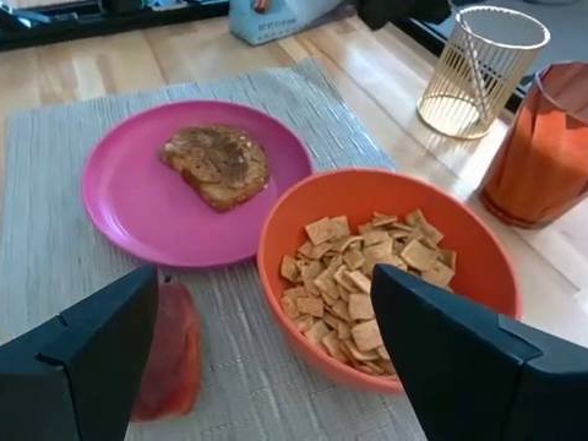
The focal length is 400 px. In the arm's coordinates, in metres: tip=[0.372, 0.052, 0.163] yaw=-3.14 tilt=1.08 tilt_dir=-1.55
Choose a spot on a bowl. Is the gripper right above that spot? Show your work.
Bowl: at (352, 191)
Spot straight below the gripper: (262, 435)
Gap right in the picture ≈ 0.070 m
Gap up in the picture ≈ 0.149 m
Picture right, in the arm's axes = (cos(yaw), sin(yaw)) = (cos(-3.14), sin(-3.14)) = (-1.000, -0.002)
Picture up, in the arm's axes = (-sin(yaw), cos(yaw)) = (0.002, -1.000)
Move = gap right * picture right + gap up * picture up = 0.070 * (-1.000, -0.002) + 0.149 * (0.002, -1.000) = (-0.070, -0.149) m
New position = tip + move = (0.372, 0.052) + (-0.070, -0.149) = (0.302, -0.097) m
Length of the move = sqrt((-0.070)^2 + (-0.149)^2) = 0.165 m
Lined up (within 0.02 m)? 0.165 >= 0.02, so no
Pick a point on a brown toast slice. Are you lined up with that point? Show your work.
Brown toast slice: at (212, 153)
Spot straight below the gripper: (262, 435)
Gap right in the picture ≈ -0.038 m
Gap up in the picture ≈ 0.224 m
Picture right, in the arm's axes = (cos(yaw), sin(yaw)) = (cos(-3.14), sin(-3.14)) = (-1.000, -0.002)
Picture up, in the arm's axes = (-sin(yaw), cos(yaw)) = (0.002, -1.000)
Move = gap right * picture right + gap up * picture up = -0.038 * (-1.000, -0.002) + 0.224 * (0.002, -1.000) = (0.038, -0.224) m
New position = tip + move = (0.372, 0.052) + (0.038, -0.224) = (0.410, -0.172) m
Length of the move = sqrt(0.038^2 + (-0.224)^2) = 0.227 m
Lined up (within 0.02 m)? 0.227 >= 0.02, so no
